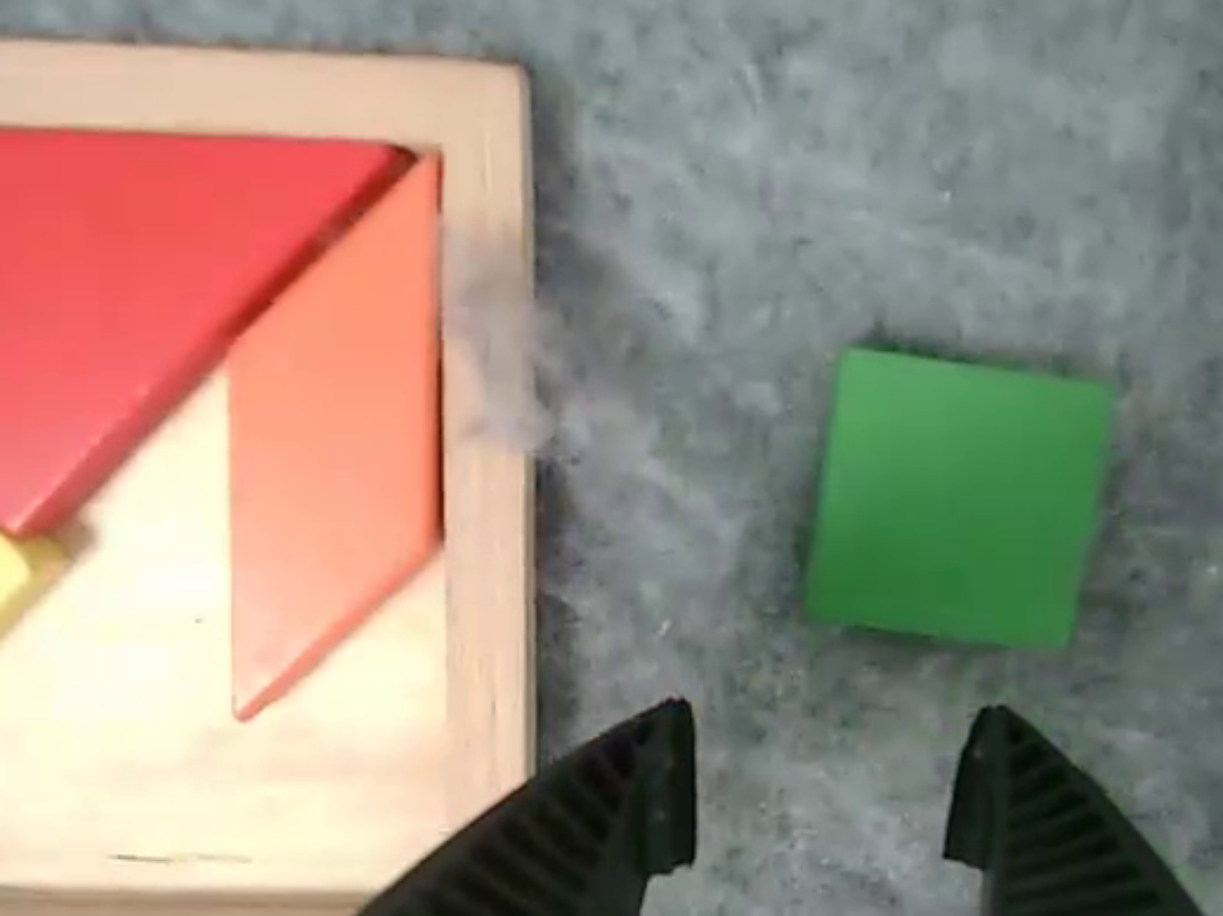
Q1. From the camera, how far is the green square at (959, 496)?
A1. Roughly 14.5cm.

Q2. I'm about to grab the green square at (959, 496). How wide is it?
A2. Roughly 3.9cm.

